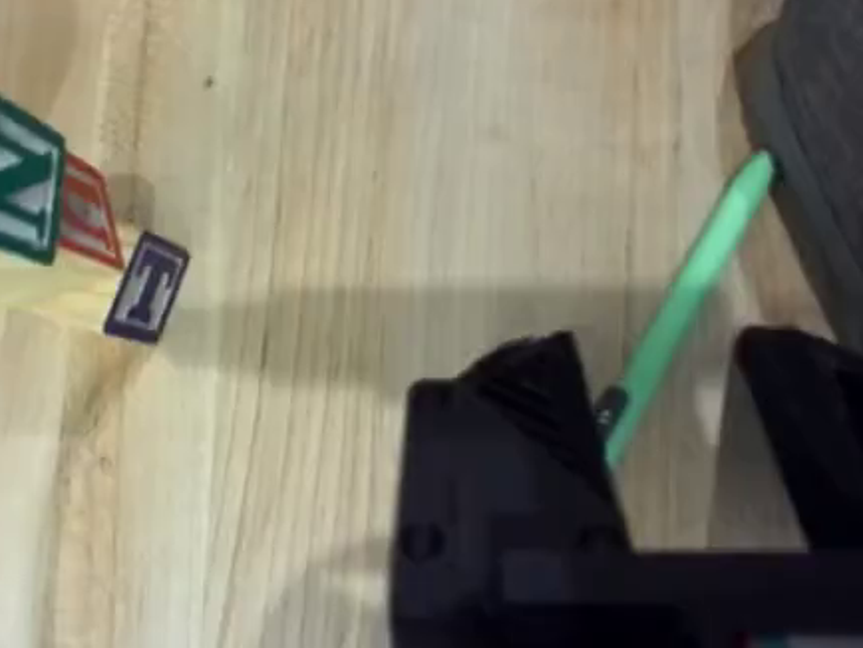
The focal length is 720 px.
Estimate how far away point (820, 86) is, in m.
0.181
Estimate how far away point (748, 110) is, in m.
0.219
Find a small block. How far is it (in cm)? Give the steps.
Pixel: (146, 299)
Edges: (128, 338), (168, 241)
Apparent size = sqrt((168 - 128)**2 + (338 - 241)**2) = 105 px
Actual size ~ 2.9 cm
Depth = focal length * actual size / apparent size = 720 * 2.9 / 105 = 19.9 cm
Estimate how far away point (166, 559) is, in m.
0.203
